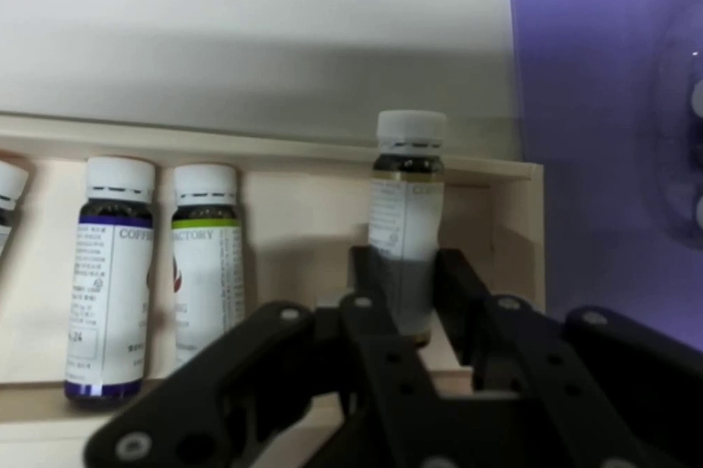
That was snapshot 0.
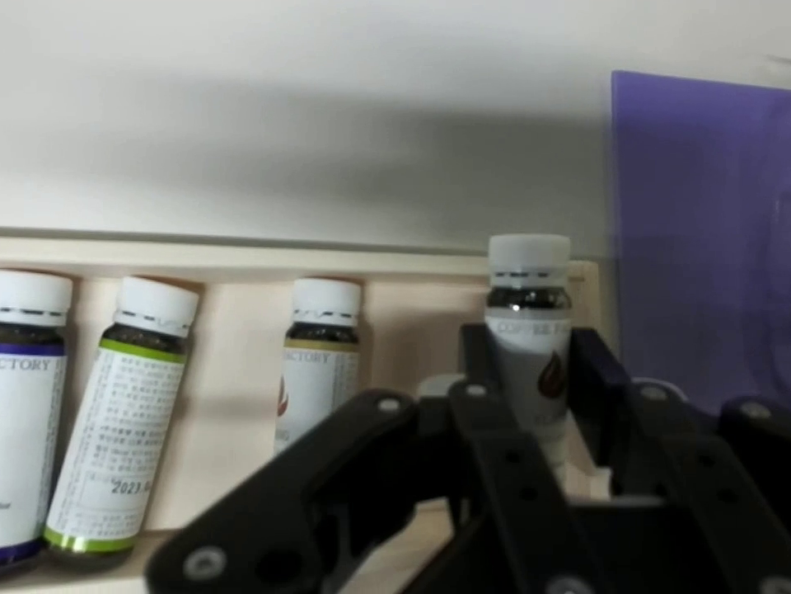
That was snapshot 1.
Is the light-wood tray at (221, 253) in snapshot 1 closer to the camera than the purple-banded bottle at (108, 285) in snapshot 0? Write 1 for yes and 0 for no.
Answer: 0
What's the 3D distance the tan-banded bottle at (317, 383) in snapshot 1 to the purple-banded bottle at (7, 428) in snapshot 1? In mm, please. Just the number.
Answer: 82
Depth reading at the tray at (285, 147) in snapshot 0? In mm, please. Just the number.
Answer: 180
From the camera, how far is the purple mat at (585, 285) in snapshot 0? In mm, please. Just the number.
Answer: 231
